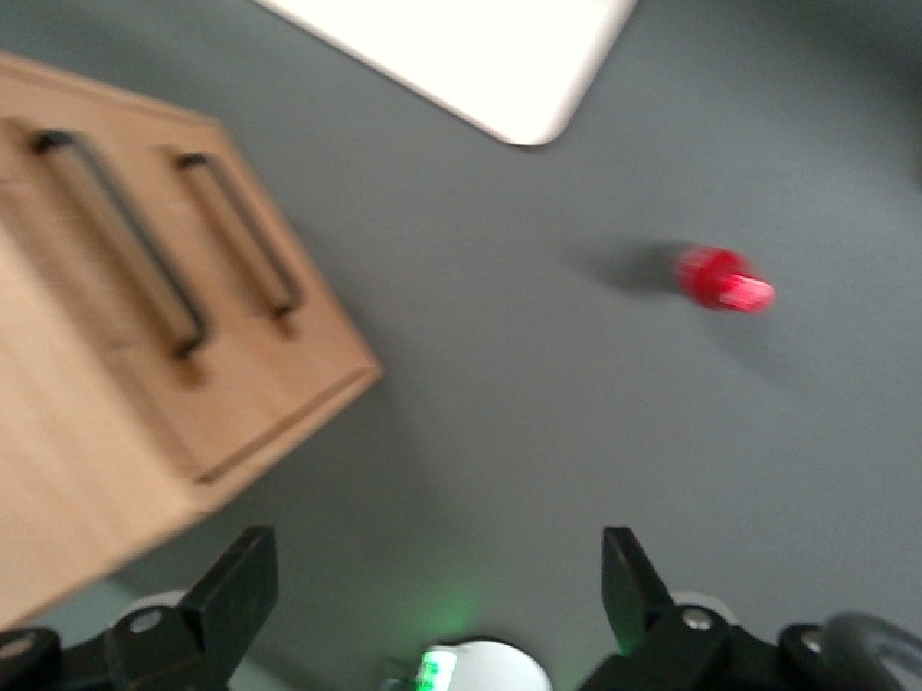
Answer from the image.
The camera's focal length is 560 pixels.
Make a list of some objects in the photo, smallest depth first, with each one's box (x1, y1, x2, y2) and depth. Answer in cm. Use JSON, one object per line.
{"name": "wooden drawer cabinet", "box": [0, 55, 380, 625], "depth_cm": 36.8}
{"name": "white rectangular board", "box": [255, 0, 637, 145], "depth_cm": 55.4}

